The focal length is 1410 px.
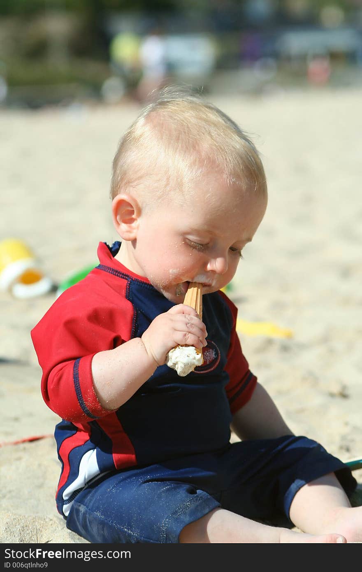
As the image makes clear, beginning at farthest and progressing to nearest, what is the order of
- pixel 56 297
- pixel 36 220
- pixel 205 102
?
pixel 36 220
pixel 56 297
pixel 205 102

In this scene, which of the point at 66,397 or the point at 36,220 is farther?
the point at 36,220

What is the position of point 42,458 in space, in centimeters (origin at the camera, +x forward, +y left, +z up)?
(468, 46, -57)

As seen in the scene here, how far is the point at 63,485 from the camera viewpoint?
12.7ft

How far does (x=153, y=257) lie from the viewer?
12.3 ft

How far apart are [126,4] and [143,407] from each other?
242 ft

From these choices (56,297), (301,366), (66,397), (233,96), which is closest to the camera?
(66,397)

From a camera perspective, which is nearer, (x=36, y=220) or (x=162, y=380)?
(x=162, y=380)

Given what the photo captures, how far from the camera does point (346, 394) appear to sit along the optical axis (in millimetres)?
5766

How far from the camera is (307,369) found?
617 centimetres

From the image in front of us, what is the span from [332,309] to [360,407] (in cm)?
234

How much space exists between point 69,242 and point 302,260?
1.85m

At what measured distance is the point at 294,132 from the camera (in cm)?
2364

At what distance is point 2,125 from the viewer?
26891 millimetres

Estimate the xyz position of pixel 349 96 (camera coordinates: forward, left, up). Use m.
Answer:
(40.06, -4.78, 5.39)

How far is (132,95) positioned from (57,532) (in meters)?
36.1

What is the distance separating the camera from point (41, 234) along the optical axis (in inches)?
436

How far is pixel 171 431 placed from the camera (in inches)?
150

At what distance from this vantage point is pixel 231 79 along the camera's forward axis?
5044cm

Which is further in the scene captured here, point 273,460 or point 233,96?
point 233,96

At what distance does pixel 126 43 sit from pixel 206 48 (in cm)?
1191

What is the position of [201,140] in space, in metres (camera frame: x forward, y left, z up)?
(3.67, -0.05, 0.38)

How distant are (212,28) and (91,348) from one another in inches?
2981
